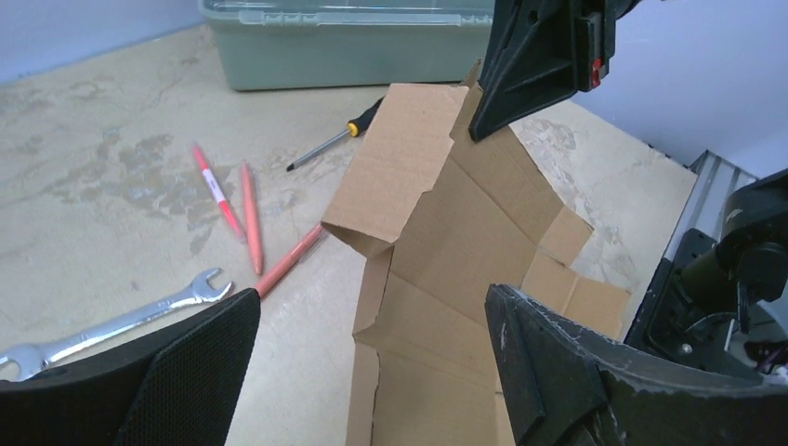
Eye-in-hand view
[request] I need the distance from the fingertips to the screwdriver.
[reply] About 0.344 meters.
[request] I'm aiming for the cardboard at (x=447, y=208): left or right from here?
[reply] Right.
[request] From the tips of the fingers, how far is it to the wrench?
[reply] About 0.315 meters.
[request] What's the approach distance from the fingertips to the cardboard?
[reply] About 0.114 meters.
